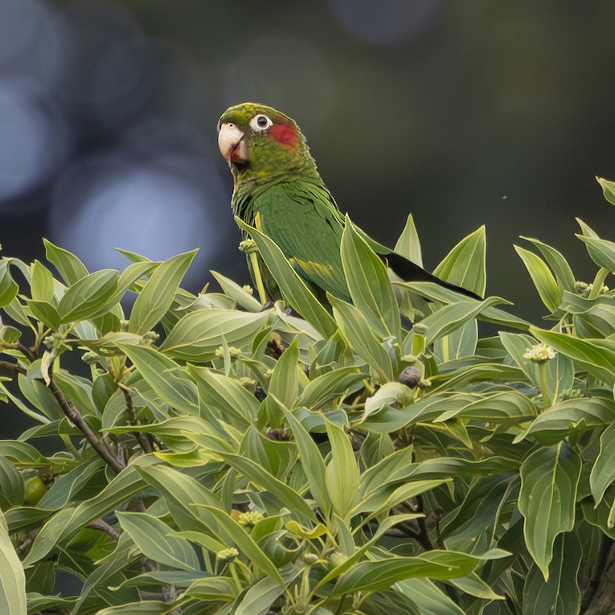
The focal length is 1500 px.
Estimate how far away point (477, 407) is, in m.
0.897
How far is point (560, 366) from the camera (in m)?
0.922
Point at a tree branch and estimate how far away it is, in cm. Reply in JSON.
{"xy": [66, 411], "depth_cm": 94.0}
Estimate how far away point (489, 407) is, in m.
0.900
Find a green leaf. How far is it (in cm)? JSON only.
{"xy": [403, 570], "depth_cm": 84.5}
